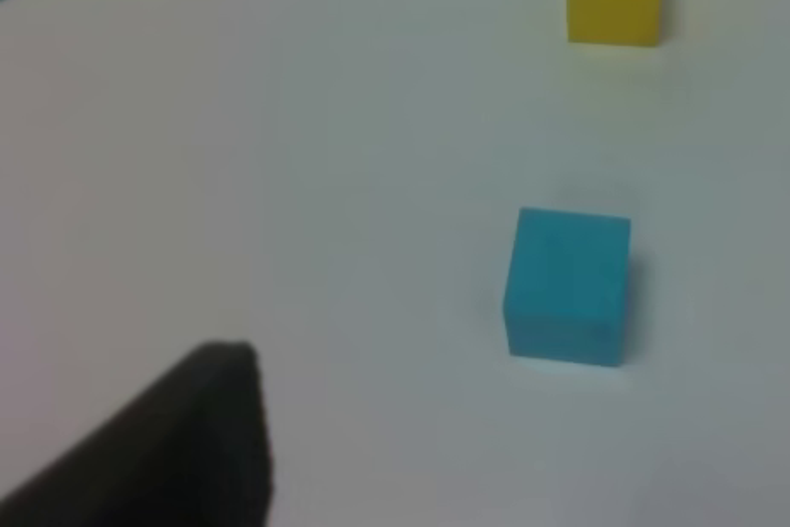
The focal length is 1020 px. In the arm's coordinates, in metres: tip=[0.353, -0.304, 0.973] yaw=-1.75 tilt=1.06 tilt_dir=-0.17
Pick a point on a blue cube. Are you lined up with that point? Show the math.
Blue cube: pixel (569, 287)
Spot straight below the gripper: below the picture
Gap right in the picture ≈ 0.001 m
Gap up in the picture ≈ 0.118 m
Picture right, in the arm's axes = (cos(yaw), sin(yaw)) = (cos(-1.75), sin(-1.75)) = (-0.178, -0.984)
Picture up, in the arm's axes = (-sin(yaw), cos(yaw)) = (0.984, -0.178)
Move = gap right · picture right + gap up · picture up = 0.001 · (-0.178, -0.984) + 0.118 · (0.984, -0.178) = (0.116, -0.022) m
Target = tip + move = (0.353, -0.304) + (0.116, -0.022) = (0.469, -0.326) m
Length of the move = √(0.116² + (-0.022)²) = 0.118 m
Lined up (within 0.02 m)? 0.118 ≥ 0.02, so no
